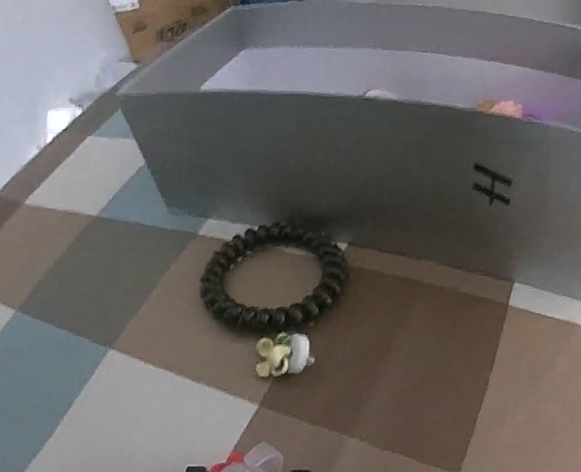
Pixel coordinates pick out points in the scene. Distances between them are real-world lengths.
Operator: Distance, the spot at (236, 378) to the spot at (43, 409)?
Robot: 0.073 m.
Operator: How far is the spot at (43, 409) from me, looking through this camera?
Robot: 0.157 m.
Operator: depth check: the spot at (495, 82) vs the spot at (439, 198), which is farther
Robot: The spot at (495, 82).
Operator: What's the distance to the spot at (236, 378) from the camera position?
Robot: 0.153 m.
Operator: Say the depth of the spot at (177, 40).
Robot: 1.127 m.
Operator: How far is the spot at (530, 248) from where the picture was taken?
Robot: 0.149 m.
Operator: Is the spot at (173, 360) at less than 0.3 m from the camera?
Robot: Yes.
